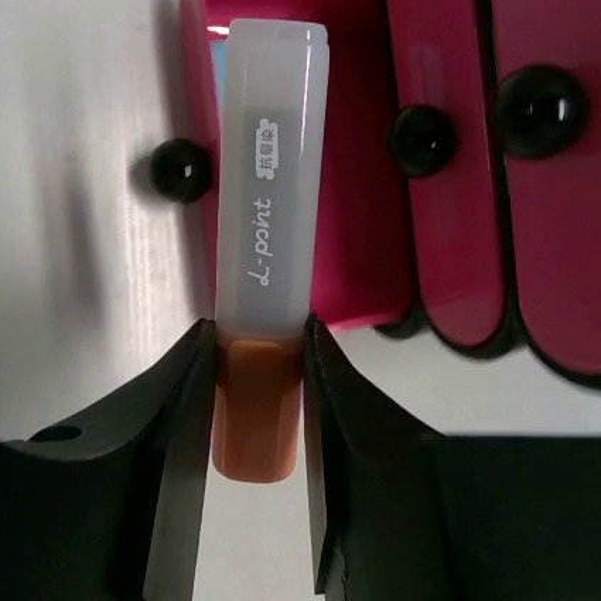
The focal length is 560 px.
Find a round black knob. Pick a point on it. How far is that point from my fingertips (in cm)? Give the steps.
Where the fingertips would meet: pixel (261, 331), depth ~ 14.9 cm
Round black knob: pixel (540, 112), depth ~ 16.7 cm
Ahead = object depth - fingertip depth = 16.7 - 14.9 = 1.8 cm
Right of the fingertips ~ 8.4 cm
Down from the fingertips ~ -6.4 cm
Distance = sqrt(ahead**2 + right**2 + down**2) = sqrt(1.8**2 + 8.4**2 + (-6.4)**2) = 10.7 cm
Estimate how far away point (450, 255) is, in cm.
23.8
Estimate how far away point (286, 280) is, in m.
0.133
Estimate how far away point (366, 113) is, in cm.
30.8
